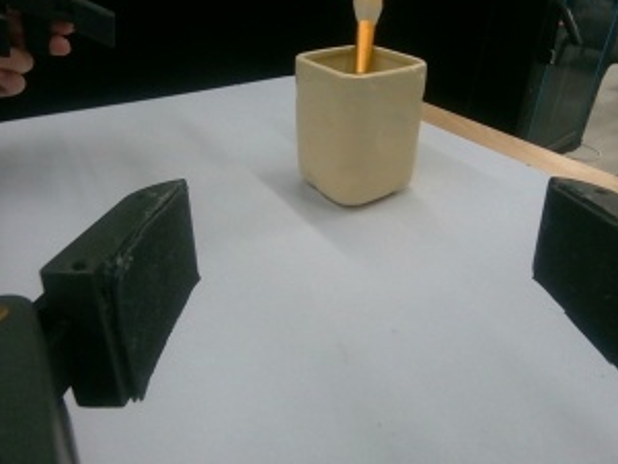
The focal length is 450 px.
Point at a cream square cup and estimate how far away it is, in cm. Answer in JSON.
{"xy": [358, 109], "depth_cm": 31.8}
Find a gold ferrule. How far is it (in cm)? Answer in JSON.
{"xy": [366, 27], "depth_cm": 37.6}
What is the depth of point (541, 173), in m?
0.438
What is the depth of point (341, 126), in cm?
32.6
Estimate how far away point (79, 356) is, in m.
0.069
